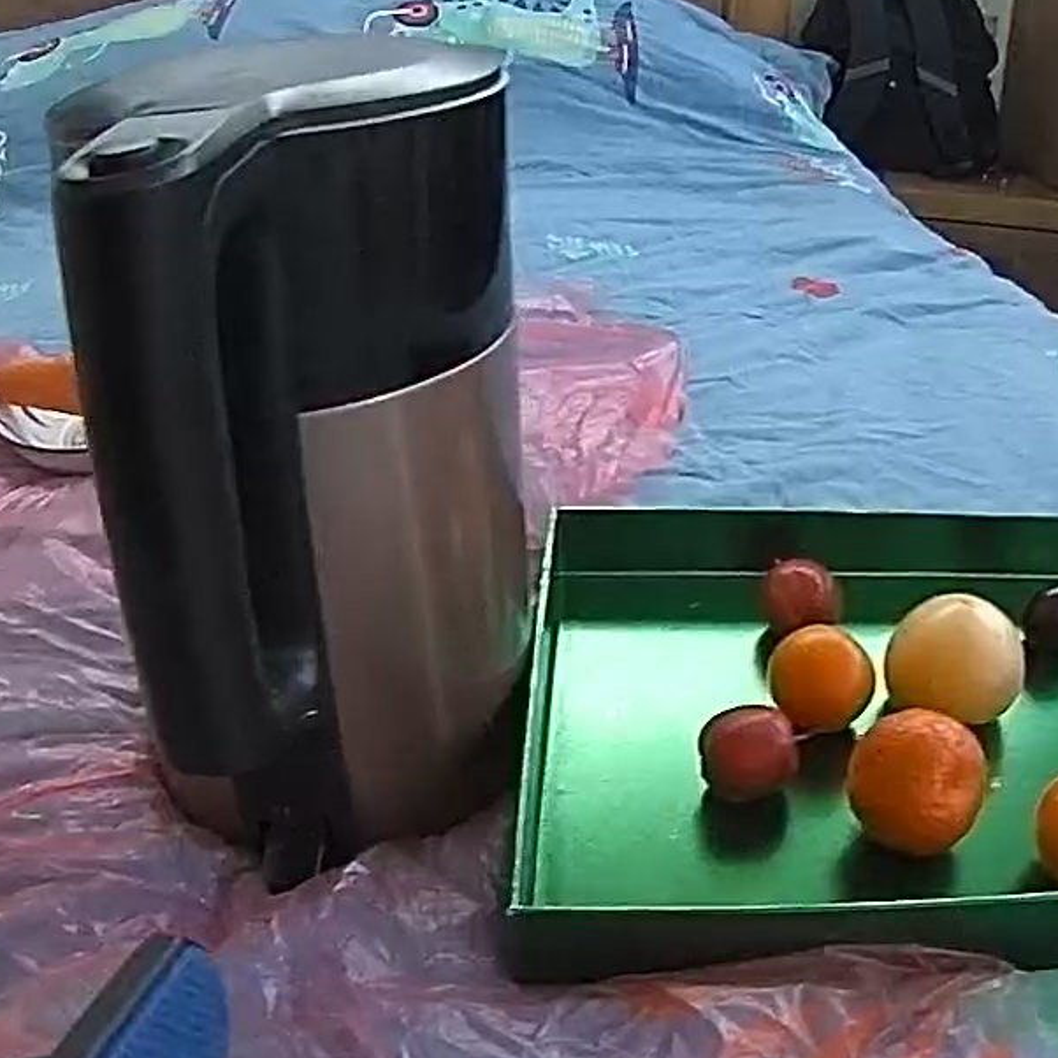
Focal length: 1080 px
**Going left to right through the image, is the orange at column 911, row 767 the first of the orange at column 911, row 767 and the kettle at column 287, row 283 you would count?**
no

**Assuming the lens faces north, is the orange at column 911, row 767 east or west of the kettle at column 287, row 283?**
east

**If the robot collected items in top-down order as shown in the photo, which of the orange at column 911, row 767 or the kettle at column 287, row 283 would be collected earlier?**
the kettle

